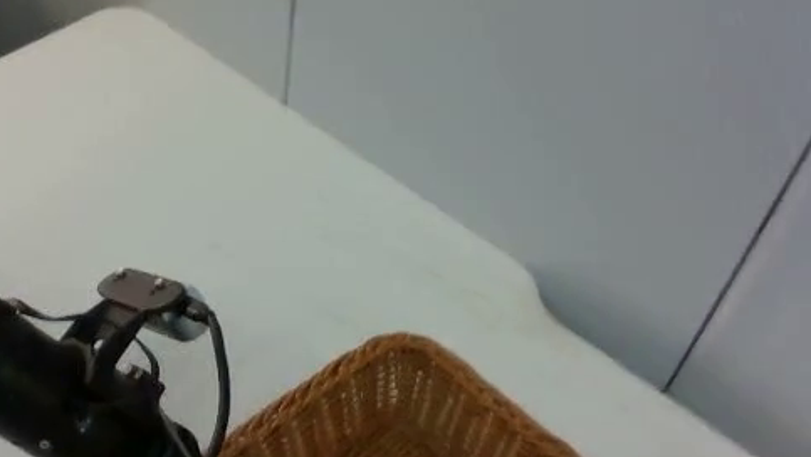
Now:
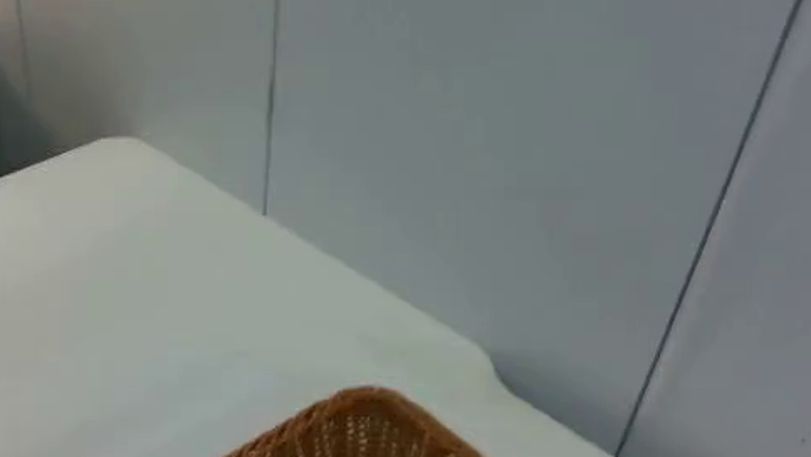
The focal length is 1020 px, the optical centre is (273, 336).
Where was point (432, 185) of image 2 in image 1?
[475, 88]
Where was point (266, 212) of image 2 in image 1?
[286, 101]
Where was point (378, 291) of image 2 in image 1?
[411, 199]
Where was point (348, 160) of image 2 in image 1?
[379, 53]
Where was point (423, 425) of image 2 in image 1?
[460, 379]
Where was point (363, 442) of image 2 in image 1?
[394, 393]
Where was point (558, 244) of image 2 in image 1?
[619, 164]
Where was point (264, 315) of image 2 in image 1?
[285, 231]
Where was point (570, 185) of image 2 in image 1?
[637, 101]
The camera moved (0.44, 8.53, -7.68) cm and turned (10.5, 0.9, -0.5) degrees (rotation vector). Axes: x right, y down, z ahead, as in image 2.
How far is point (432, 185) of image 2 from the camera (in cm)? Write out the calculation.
Match in image 1: (475, 88)
Lens distortion: small
With the camera's turn undone = (475, 88) rotated by (-10.5, -0.9, 0.5) degrees = (455, 282)
Disparity in y = 282 - 185 = 97 px
Pixels from centre = 282 - 336 = -54 px
Depth = (focal length · move down - pixels from centre · move ahead) / disparity = (1020 · 8.53 - (-54) · (-7.68)) / 97 = (8700.6 - 414.72) / 97 = 8285.88 / 97 = 85.4 cm
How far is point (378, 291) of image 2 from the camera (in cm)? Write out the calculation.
Match in image 1: (411, 199)
Lens distortion: small
With the camera's turn undone = (411, 199) rotated by (-10.5, -0.9, 0.5) degrees = (394, 388)
Disparity in y = 388 - 291 = 97 px
Pixels from centre = 388 - 336 = 52 px
Depth = (focal length · move down - pixels from centre · move ahead) / disparity = (1020 · 8.53 - 52 · (-7.68)) / 97 = (8700.6 - (-399.36)) / 97 = 9099.96 / 97 = 93.8 cm
